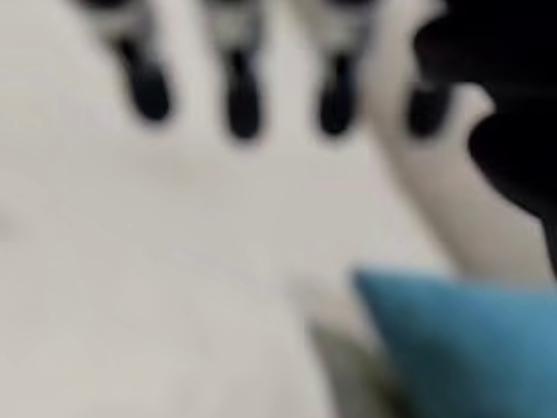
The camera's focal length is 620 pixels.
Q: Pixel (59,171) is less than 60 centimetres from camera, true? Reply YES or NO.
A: YES
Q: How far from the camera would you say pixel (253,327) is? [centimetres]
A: 32.3
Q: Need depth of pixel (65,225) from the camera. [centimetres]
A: 29.1
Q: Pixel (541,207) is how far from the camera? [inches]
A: 2.8
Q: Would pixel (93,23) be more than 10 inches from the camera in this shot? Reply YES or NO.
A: NO
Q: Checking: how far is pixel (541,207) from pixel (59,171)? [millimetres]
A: 274
